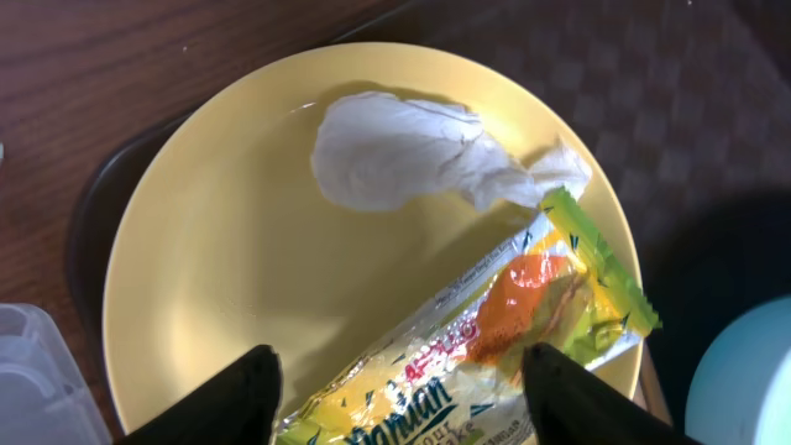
### Is the fingertip distance to the round yellow plate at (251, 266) shorter than 4.8cm?
Options: No | Yes
No

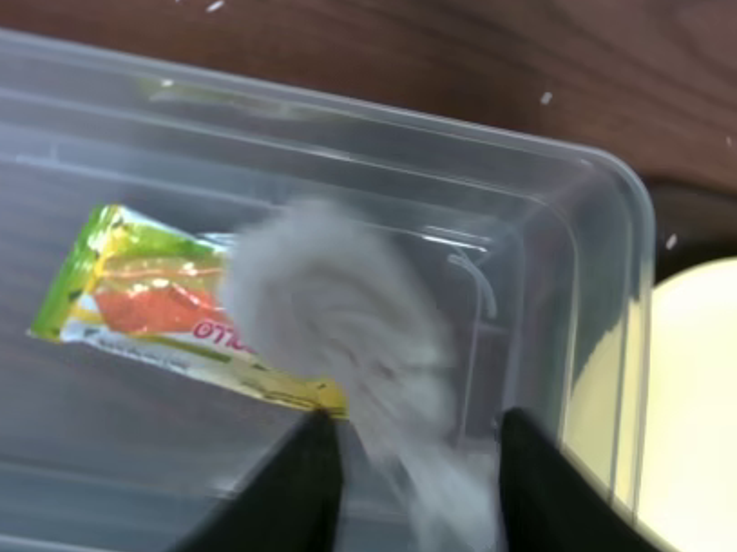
### Is the fingertip distance to the black tray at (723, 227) shorter than 30cm?
Options: Yes | No
Yes

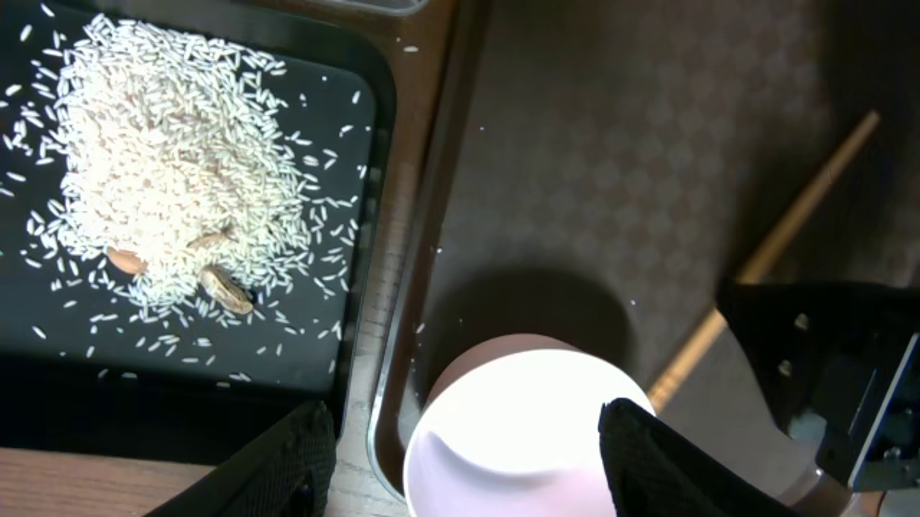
### Is the fingertip distance to the white bowl at (503, 454) shorter than 27cm?
Options: Yes | No
Yes

